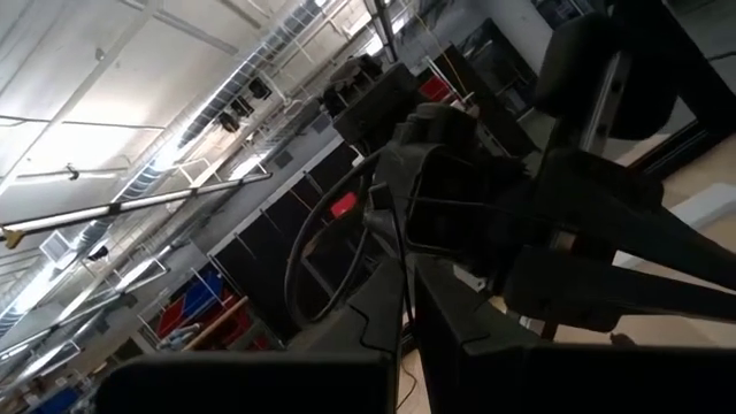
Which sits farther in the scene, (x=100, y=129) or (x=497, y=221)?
(x=100, y=129)

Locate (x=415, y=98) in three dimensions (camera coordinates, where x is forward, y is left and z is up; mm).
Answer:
(254, -31, 76)

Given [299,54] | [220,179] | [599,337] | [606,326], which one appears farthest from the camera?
[220,179]

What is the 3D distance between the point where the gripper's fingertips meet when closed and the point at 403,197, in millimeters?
59

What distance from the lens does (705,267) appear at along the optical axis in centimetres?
11.7

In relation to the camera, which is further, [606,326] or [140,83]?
[140,83]

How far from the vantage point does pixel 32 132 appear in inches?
115.27

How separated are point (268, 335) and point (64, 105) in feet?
9.02

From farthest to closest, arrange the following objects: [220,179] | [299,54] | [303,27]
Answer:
[220,179], [299,54], [303,27]

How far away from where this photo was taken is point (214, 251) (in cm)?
484.0

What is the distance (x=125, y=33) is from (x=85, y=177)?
1.79m

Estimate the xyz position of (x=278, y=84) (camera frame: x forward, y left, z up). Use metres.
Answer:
(4.465, 1.100, 1.512)

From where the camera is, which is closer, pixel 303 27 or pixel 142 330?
pixel 303 27

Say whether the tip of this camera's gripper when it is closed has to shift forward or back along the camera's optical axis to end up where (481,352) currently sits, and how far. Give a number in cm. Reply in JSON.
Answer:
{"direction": "back", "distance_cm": 5.3}

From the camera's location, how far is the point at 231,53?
3.81 metres

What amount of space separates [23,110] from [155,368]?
3.80 metres

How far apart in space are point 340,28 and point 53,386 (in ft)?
17.60

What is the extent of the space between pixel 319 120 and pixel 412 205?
5091mm

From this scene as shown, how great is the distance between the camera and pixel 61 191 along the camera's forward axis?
144.70 inches

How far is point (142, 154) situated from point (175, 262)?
5.651 ft

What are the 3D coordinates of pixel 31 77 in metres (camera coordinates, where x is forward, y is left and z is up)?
(2.583, 2.371, 0.929)

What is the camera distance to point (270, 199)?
4824 mm

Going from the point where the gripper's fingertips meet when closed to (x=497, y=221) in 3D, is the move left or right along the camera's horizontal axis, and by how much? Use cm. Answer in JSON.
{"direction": "right", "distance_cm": 4.5}

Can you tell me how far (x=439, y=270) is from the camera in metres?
0.09

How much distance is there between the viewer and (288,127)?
4877mm

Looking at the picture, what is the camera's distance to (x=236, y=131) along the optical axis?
471.9cm

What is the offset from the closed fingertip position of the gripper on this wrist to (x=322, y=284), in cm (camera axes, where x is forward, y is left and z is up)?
(270.0, 37.0, -54.1)
